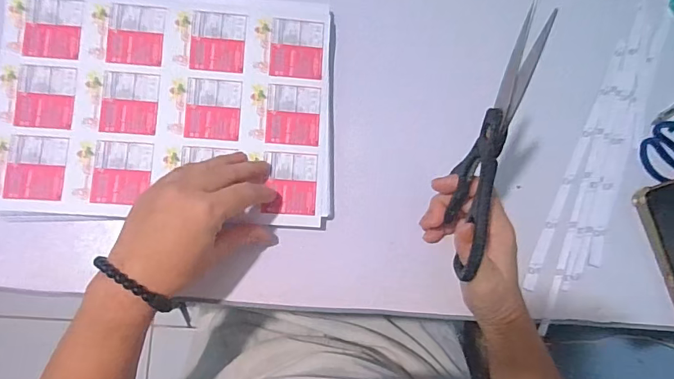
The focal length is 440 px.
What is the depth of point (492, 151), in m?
0.321
